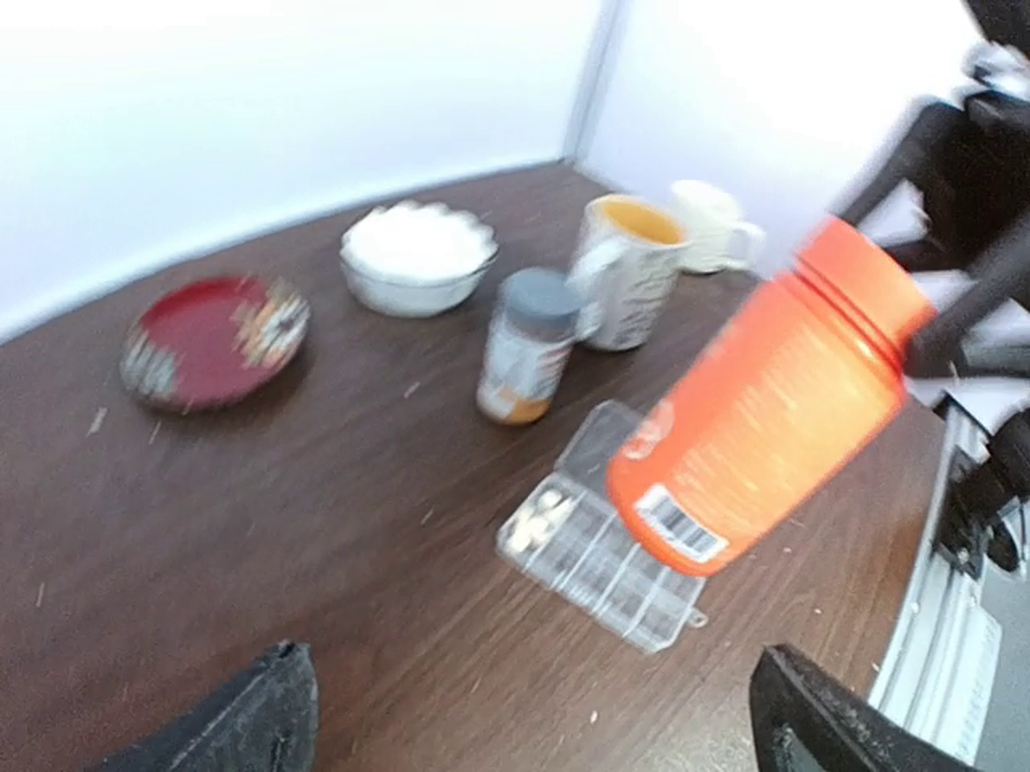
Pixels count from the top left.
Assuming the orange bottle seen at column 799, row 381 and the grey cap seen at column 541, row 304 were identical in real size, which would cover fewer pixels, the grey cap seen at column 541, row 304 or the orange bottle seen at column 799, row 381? the grey cap
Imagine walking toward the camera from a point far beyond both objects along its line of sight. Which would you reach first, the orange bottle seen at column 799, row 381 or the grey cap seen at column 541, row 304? the grey cap
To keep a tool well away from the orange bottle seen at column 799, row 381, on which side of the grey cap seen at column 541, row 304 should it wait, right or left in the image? left
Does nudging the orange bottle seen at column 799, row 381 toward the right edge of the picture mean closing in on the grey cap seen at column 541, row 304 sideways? no
